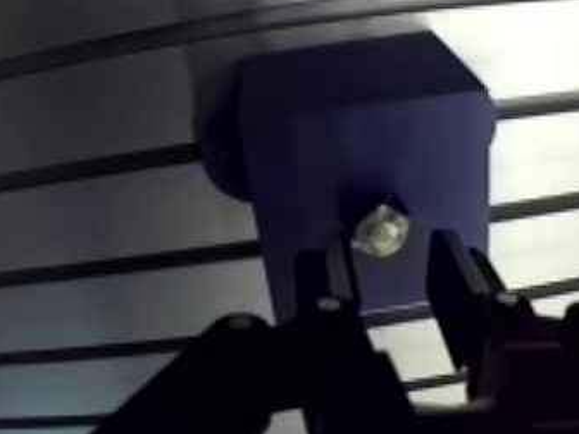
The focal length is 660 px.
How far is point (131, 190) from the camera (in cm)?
27.8
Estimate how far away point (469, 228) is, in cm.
20.7
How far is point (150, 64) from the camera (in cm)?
25.2
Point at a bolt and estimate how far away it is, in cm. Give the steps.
Pixel: (385, 228)
Edge pixels: (363, 252), (401, 214)
Size in the image = √((401 − 363)² + (252 − 214)²) = 54 px
Physical size ≈ 1.6 cm
Distance = focal length × physical size ÷ size in the image = 660 × 1.6 ÷ 54 = 19.6 cm
